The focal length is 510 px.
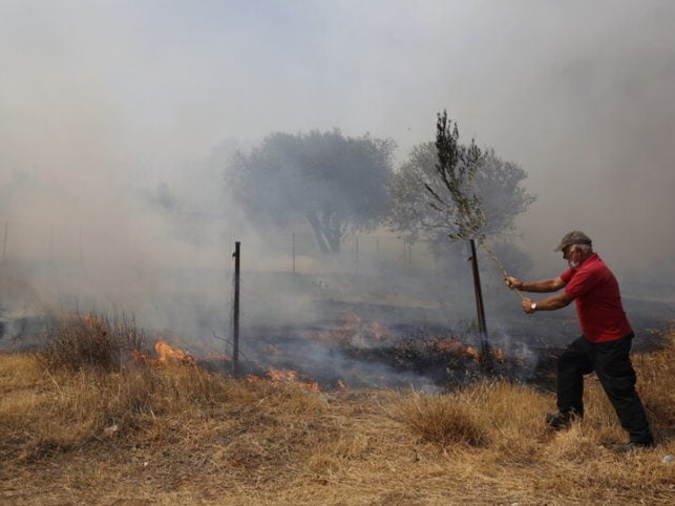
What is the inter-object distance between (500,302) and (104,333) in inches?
764

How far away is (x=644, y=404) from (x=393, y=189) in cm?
2021

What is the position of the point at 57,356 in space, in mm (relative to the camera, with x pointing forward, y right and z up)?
(6735, -3775, -1393)

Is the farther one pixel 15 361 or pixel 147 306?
pixel 147 306

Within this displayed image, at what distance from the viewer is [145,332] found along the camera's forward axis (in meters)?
10.1

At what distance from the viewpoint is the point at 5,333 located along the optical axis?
407 inches

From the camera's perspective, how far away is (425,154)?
77.2 ft

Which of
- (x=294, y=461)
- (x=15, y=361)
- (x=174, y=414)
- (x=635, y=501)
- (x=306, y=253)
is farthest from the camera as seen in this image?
(x=306, y=253)

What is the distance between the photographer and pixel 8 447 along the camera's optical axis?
15.1ft

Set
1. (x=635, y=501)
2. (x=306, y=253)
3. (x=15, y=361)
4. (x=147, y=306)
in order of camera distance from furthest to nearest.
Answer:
1. (x=306, y=253)
2. (x=147, y=306)
3. (x=15, y=361)
4. (x=635, y=501)

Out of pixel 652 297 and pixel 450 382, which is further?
pixel 652 297

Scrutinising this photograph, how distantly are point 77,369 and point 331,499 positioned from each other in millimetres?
4479

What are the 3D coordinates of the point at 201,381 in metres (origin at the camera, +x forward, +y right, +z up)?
(5.93, -1.60, -1.51)

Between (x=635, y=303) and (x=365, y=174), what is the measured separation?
13879 millimetres

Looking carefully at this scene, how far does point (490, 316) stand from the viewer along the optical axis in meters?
19.0

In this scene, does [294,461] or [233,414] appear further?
[233,414]

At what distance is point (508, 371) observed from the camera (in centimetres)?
840

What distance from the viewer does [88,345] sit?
21.9 feet

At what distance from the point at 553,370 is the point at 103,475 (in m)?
7.34

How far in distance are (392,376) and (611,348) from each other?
13.0 feet

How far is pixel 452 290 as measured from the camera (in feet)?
76.0

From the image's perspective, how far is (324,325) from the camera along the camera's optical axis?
1265 cm

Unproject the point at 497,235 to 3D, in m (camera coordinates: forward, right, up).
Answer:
(24.49, 7.57, 0.82)
